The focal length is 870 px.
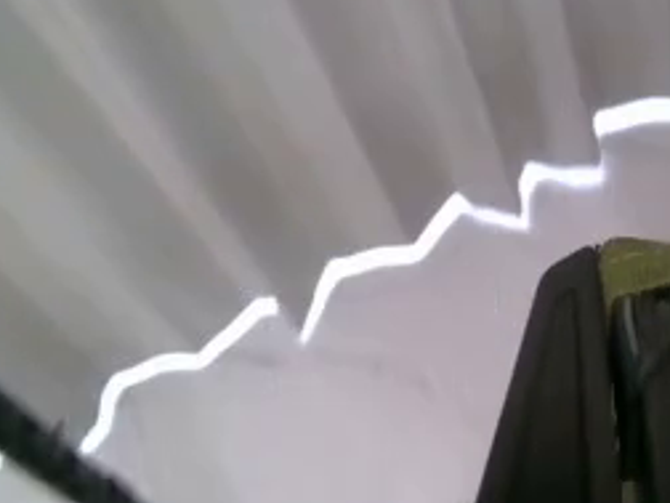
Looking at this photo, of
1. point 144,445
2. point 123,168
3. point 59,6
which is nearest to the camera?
point 59,6

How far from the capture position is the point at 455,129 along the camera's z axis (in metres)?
1.45

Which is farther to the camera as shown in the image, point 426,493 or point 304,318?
point 304,318

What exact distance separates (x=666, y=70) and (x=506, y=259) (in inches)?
18.34

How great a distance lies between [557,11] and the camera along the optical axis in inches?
52.78

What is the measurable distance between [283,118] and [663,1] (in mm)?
675

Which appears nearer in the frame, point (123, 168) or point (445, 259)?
point (123, 168)

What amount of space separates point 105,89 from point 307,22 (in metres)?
0.28

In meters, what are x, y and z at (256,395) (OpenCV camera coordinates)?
(-0.121, 0.243, 1.495)

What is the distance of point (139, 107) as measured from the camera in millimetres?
1271

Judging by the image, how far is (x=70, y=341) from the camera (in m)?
1.48

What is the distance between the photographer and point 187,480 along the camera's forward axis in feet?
4.69

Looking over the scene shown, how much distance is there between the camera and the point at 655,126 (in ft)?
5.17

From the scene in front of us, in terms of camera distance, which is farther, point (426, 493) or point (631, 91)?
point (631, 91)

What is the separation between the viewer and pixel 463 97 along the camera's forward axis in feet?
4.59

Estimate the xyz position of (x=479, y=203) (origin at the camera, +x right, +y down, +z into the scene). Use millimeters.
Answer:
(268, -87, 1559)

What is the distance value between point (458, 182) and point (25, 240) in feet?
2.25

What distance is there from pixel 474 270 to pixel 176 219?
494 mm

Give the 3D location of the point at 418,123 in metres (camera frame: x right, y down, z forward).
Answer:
(0.144, -0.209, 1.437)

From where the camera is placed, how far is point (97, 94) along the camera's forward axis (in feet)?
4.09

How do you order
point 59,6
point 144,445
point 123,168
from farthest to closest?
1. point 144,445
2. point 123,168
3. point 59,6

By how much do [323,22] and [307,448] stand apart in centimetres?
64.4

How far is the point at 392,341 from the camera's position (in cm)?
146.2
